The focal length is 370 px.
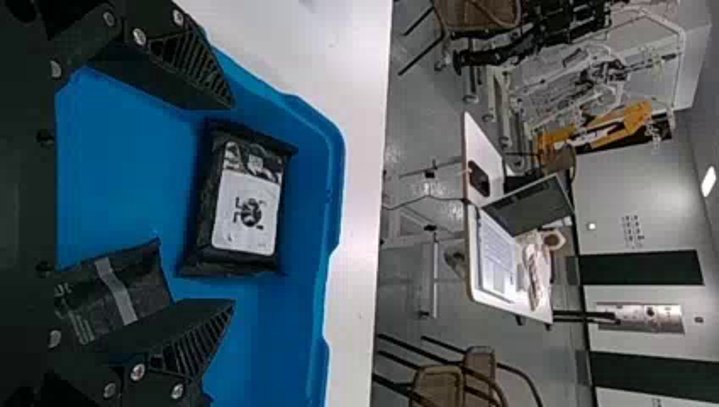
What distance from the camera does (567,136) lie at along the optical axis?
567.0cm

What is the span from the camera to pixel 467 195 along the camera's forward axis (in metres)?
1.063

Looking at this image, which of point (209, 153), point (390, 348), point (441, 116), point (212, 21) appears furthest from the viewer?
point (441, 116)

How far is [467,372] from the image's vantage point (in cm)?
149.1

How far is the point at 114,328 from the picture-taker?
22.5 centimetres

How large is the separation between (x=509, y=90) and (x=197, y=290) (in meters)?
4.988

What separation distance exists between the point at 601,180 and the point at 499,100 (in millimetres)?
3860

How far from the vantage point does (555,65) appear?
4.625m

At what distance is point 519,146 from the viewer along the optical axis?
489.1 cm

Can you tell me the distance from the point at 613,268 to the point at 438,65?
5823 mm

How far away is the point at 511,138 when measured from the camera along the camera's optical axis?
4555mm

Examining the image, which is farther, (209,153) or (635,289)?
(635,289)

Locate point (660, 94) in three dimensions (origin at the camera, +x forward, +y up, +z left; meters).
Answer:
(5.299, 1.571, -4.299)

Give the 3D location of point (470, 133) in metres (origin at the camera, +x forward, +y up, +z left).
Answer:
(1.183, 0.222, -0.340)

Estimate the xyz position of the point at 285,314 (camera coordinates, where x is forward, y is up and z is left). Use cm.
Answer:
(32.8, -10.1, 7.1)

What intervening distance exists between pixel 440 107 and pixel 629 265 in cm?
571.0

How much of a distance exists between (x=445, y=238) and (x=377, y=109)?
708 millimetres

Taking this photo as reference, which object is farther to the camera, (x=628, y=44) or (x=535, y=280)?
(x=628, y=44)

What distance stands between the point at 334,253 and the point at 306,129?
0.564 ft

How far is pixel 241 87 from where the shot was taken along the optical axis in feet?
0.935

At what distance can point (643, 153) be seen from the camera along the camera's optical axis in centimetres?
654.0

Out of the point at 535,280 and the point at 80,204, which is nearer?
the point at 80,204

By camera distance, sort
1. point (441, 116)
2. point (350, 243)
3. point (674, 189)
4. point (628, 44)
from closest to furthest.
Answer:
point (350, 243)
point (441, 116)
point (628, 44)
point (674, 189)
